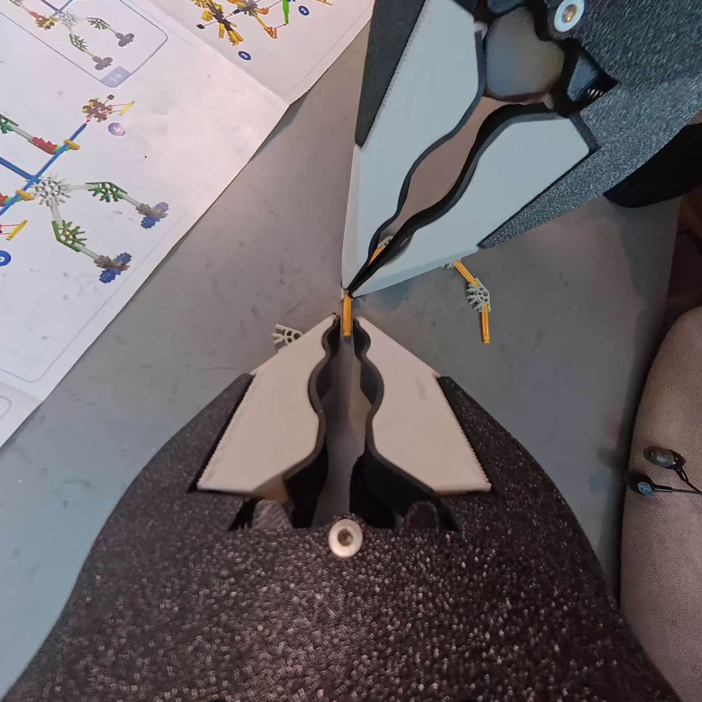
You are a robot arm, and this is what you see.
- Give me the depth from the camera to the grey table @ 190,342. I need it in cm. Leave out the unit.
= 13.5
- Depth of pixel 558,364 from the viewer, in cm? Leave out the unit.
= 20.5
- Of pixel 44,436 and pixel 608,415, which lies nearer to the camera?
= pixel 44,436
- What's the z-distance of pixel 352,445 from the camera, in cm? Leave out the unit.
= 15.0
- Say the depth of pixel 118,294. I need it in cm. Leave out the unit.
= 12.9
